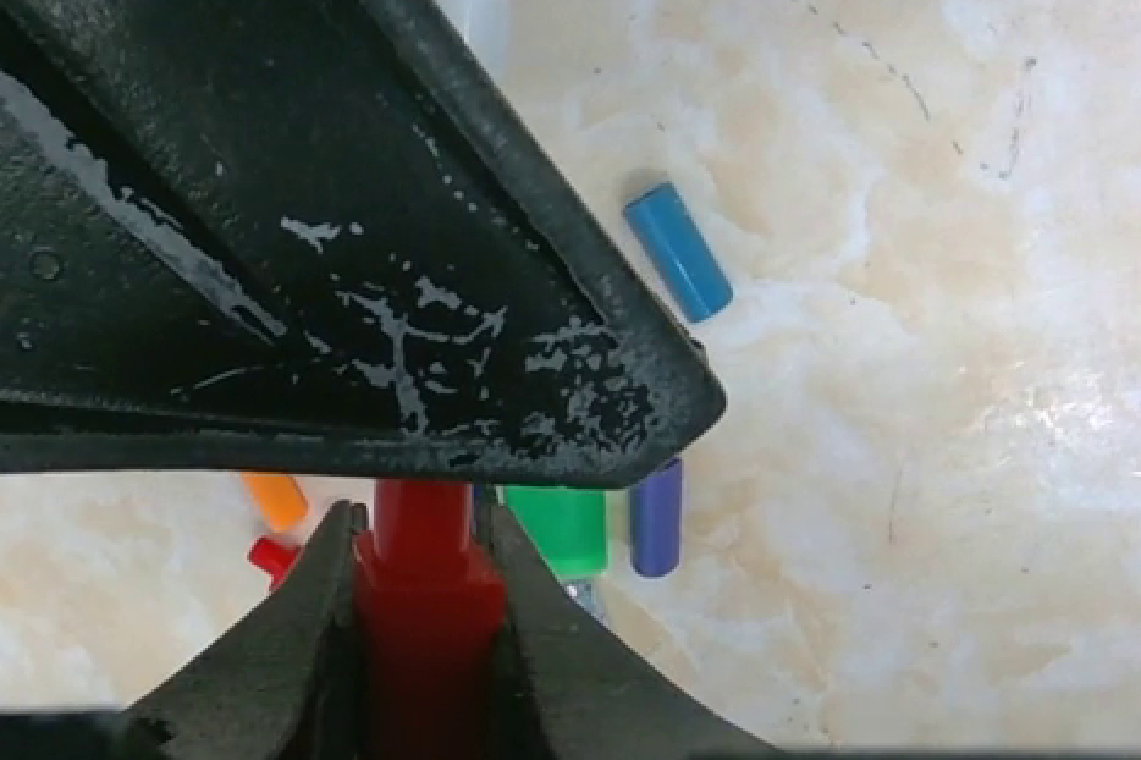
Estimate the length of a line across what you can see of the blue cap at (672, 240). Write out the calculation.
True size ≈ 3.1 cm
Opposite edges: (644, 193), (716, 312)
Size in the image = √((716 - 644)² + (312 - 193)²) = 139 px
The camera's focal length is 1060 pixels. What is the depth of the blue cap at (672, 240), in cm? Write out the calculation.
Distance from the camera = focal length × true size / size in the image = 1060 × 3.1 / 139 = 23.6 cm
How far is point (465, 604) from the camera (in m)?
0.097
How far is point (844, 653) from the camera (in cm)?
26.3
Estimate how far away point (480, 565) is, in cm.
10.0
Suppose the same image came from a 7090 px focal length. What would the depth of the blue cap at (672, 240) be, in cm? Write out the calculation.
Distance from the camera = focal length × true size / size in the image = 7090 × 3.1 / 139 = 158.1 cm
